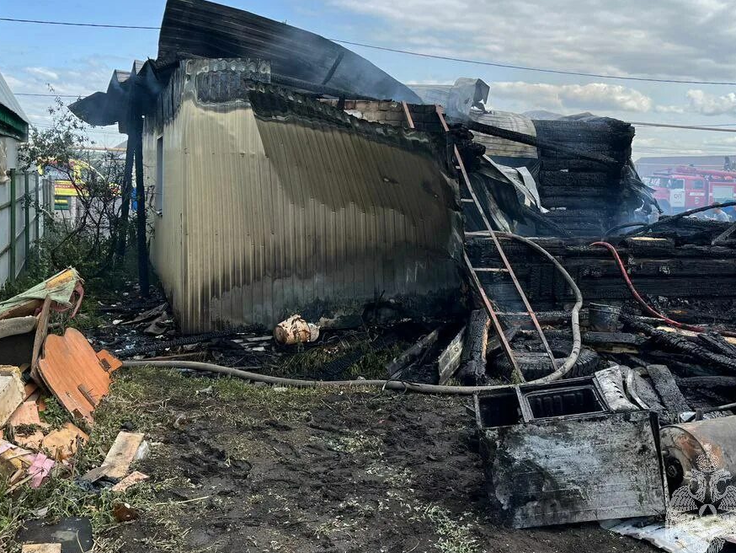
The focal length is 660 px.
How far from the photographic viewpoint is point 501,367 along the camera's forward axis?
6.95 m

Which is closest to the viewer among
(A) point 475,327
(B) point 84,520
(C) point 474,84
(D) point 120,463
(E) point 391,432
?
(B) point 84,520

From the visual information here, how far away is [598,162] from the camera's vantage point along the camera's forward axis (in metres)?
12.8

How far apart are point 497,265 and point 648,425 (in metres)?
4.71

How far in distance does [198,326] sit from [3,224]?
12.4ft

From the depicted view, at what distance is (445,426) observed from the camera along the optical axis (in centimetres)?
576

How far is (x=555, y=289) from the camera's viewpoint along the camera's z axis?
8664 mm

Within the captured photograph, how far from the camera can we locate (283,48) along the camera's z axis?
10.5 m

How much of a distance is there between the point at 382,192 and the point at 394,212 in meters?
0.30

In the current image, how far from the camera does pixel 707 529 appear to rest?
12.9 feet

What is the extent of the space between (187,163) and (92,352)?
248 cm

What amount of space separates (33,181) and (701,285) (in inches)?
474

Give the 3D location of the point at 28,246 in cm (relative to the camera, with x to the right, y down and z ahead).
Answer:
(-623, -55, 1197)

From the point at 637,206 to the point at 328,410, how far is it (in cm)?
966

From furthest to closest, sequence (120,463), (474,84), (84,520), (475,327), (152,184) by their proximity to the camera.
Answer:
(474,84), (152,184), (475,327), (120,463), (84,520)

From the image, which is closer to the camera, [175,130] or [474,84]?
[175,130]

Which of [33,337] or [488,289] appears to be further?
[488,289]

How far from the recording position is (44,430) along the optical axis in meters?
4.75

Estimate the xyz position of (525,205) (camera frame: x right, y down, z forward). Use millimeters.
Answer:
(2476, -1128, 10429)

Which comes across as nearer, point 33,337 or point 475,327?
point 33,337

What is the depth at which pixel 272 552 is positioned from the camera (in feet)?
12.2

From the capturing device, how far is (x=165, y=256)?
30.9ft

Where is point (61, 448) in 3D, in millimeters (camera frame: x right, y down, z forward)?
(-2097, 1165, 4535)
